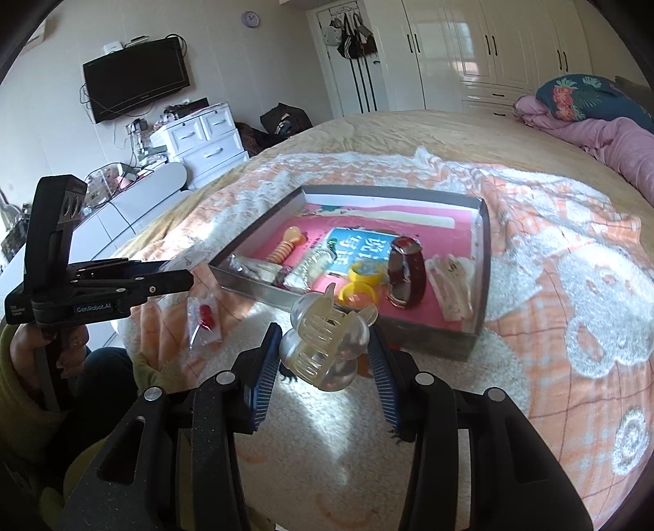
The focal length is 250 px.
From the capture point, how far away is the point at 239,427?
63 mm

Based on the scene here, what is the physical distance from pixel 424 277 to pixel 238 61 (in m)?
2.53

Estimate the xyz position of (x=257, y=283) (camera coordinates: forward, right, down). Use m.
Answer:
(0.245, -0.068, 0.015)

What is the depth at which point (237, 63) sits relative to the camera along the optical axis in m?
1.61

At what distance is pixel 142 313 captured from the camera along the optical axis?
29.0cm

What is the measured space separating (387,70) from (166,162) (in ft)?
7.39

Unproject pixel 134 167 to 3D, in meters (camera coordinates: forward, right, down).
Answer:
(1.120, -1.174, -0.626)

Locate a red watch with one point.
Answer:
(406, 269)

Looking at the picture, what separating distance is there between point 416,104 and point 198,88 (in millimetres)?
2077

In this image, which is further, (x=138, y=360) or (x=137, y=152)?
(x=137, y=152)

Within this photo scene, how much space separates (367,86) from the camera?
2621 millimetres

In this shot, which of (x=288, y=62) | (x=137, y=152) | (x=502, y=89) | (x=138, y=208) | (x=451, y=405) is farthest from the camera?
(x=288, y=62)

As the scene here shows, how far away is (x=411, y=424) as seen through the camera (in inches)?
2.46

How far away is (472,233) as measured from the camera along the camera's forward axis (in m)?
0.29

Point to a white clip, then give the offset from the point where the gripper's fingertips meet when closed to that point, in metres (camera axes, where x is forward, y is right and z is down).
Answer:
(449, 286), offset (0.067, 0.106, -0.022)

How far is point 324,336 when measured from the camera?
0.10m

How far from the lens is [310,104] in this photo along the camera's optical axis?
2.66m

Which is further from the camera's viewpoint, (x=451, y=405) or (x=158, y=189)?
(x=158, y=189)

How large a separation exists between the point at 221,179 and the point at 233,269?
0.64 meters
